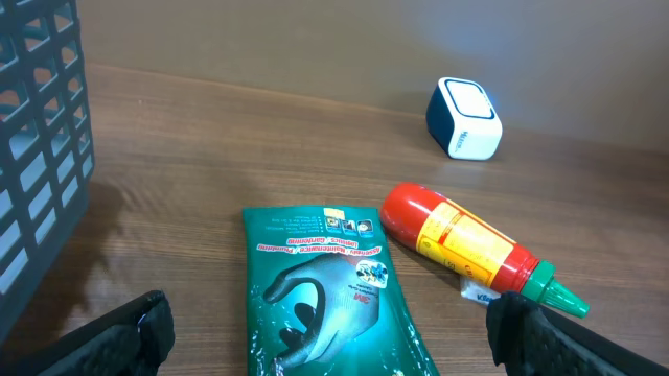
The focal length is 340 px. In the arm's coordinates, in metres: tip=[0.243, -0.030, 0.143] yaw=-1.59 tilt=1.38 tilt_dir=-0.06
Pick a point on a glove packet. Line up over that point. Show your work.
Glove packet: at (330, 324)
Where the gripper would land: below the picture
Error right in the picture ≈ 0.026 m
Error up in the picture ≈ 0.081 m
Picture right, in the arm's axes = (cos(yaw), sin(yaw)) = (cos(-1.59), sin(-1.59)) = (-0.019, -1.000)
Picture up, in the arm's axes = (-sin(yaw), cos(yaw)) = (1.000, -0.019)
Move = error right × picture right + error up × picture up = 0.026 × (-0.019, -1.000) + 0.081 × (1.000, -0.019) = (0.081, -0.028) m
New position = tip + move = (0.243, -0.030) + (0.081, -0.028) = (0.324, -0.058) m
Length of the move = √(0.081² + (-0.028)²) = 0.086 m
Already lined up (within 0.02 m)? 0.086 ≥ 0.02, so no
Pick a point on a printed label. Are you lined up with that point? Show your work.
Printed label: at (458, 241)
Where the gripper would land: below the picture
Error right in the picture ≈ 0.132 m
Error up in the picture ≈ 0.154 m
Picture right, in the arm's axes = (cos(yaw), sin(yaw)) = (cos(-1.59), sin(-1.59)) = (-0.019, -1.000)
Picture up, in the arm's axes = (-sin(yaw), cos(yaw)) = (1.000, -0.019)
Move = error right × picture right + error up × picture up = 0.132 × (-0.019, -1.000) + 0.154 × (1.000, -0.019) = (0.151, -0.135) m
New position = tip + move = (0.243, -0.030) + (0.151, -0.135) = (0.394, -0.165) m
Length of the move = √(0.151² + (-0.135)²) = 0.203 m
Lined up (within 0.02 m)? 0.203 ≥ 0.02, so no
